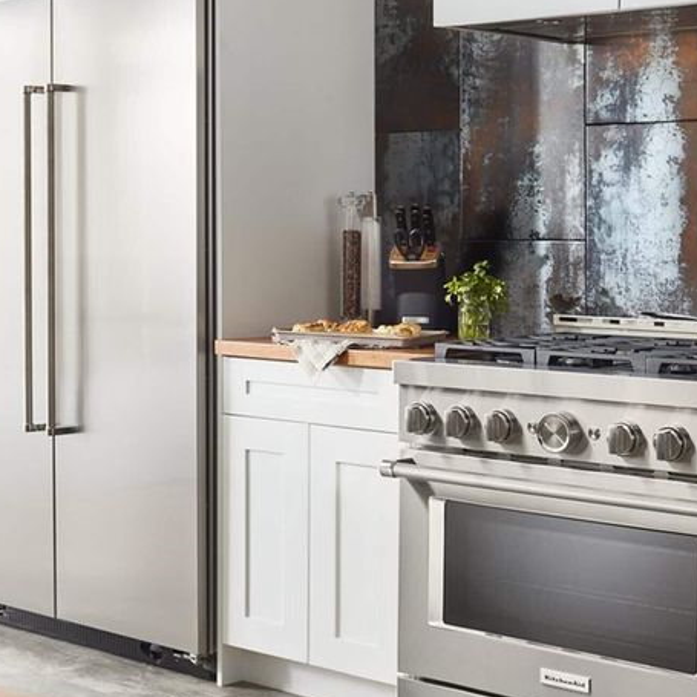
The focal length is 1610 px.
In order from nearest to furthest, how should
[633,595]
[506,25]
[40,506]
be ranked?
[633,595]
[506,25]
[40,506]

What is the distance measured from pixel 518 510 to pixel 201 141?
135cm

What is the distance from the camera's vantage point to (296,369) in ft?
13.1

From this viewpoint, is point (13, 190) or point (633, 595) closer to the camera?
point (633, 595)

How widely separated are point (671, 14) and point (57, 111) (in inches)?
68.8

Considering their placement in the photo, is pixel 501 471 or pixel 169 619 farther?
pixel 169 619

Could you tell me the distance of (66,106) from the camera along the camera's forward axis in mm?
4465

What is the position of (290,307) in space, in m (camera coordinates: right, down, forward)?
(-0.16, -0.11, 4.39)

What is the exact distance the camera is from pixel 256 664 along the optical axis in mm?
4248

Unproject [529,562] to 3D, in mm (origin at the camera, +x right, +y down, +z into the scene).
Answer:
(388, 460, 3429)

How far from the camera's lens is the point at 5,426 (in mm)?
4722

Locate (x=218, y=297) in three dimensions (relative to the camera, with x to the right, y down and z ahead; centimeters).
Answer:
(-34, -13, 419)

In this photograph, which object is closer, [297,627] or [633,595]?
[633,595]

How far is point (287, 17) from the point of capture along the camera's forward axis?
433cm

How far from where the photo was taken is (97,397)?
14.5ft

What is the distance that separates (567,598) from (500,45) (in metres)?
1.64

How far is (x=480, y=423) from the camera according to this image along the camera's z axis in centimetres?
348

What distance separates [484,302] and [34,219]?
4.47 feet

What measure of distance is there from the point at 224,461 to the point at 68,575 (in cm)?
69

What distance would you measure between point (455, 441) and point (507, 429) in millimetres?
171

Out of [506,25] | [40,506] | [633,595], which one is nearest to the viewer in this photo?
[633,595]

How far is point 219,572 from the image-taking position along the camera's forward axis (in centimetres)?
422

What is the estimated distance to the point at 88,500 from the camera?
4.48 metres
